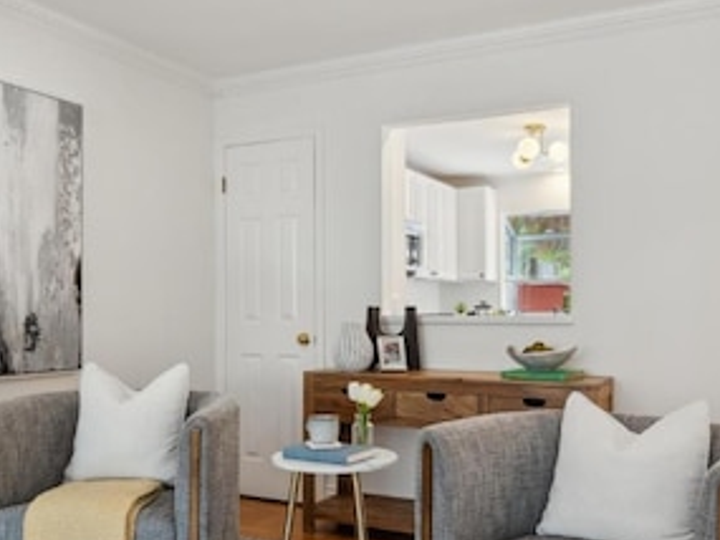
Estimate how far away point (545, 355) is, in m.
3.64
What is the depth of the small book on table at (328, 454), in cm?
256.6
